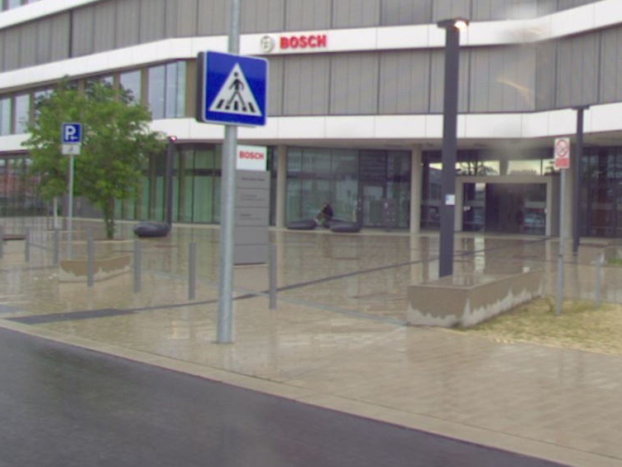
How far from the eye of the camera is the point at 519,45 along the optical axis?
36608mm

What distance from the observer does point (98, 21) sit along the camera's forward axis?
5274 cm

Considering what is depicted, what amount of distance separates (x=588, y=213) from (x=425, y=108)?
9.71 m

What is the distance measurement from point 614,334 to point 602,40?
26.5m

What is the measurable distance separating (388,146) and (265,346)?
79.7 feet

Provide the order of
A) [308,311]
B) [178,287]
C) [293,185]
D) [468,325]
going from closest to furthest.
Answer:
[468,325] < [308,311] < [178,287] < [293,185]

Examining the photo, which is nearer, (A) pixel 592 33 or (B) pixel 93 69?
(A) pixel 592 33

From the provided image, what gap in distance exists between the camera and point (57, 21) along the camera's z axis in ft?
186

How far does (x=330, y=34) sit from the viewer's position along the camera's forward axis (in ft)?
135

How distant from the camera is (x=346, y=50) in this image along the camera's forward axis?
40.6m

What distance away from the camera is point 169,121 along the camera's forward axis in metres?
46.0

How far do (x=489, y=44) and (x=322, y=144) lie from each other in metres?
10.8

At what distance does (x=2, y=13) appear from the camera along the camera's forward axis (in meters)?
63.8

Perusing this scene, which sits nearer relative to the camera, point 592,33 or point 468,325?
point 468,325

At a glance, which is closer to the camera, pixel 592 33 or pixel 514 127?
pixel 592 33

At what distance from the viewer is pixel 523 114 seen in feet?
119

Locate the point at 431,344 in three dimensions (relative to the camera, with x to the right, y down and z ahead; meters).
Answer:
(5.74, 5.10, 38.81)

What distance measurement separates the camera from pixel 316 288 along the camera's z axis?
1516 centimetres

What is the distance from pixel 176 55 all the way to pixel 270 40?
574 cm

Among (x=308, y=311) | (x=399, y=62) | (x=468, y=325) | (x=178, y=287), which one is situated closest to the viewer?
(x=468, y=325)

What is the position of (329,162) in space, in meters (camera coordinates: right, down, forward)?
(1.20, -3.93, 47.64)

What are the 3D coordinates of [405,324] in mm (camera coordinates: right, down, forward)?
(1197, 1094, 10262)

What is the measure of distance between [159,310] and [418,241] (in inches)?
1216
